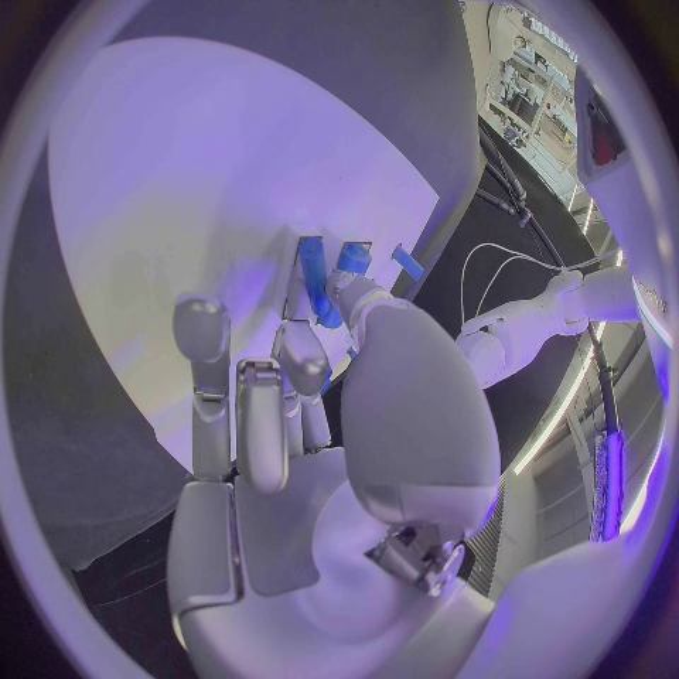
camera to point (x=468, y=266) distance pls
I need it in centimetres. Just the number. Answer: 57.8
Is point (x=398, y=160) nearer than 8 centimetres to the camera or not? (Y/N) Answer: N.
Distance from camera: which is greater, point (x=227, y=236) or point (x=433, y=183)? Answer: point (x=433, y=183)
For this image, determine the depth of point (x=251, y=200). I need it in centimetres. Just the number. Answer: 7.7
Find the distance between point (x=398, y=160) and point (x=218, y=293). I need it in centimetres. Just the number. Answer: 16.1
